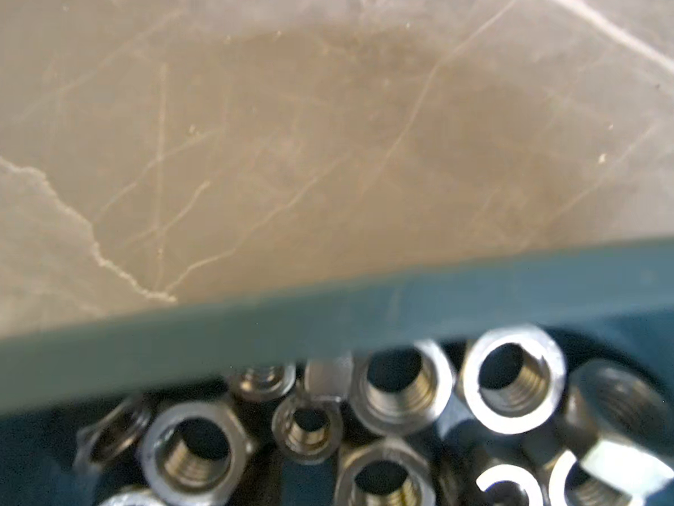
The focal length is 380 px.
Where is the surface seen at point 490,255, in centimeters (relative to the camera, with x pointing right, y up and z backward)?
(4.0, -0.1, -9.7)

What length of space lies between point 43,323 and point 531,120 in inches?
5.28

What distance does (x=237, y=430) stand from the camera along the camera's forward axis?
0.284 ft

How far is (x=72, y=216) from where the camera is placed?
0.10 metres

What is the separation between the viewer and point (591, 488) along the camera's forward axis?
8.8 centimetres

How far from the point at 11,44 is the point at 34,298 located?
0.06 m

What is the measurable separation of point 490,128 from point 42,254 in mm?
118

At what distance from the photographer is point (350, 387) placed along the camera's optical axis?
81 millimetres

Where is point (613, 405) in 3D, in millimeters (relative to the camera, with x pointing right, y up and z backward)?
(62, -32, -82)

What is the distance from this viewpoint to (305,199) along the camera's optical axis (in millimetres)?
97

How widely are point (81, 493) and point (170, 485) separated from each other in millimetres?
20

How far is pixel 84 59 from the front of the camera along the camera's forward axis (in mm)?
96

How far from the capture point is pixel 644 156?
3.76 inches

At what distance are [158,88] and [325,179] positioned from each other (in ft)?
0.15

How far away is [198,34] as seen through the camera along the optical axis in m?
0.10

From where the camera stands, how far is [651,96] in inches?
3.74

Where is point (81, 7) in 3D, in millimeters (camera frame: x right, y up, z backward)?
(-62, 56, -95)

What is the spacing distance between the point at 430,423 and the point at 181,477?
2.34 inches
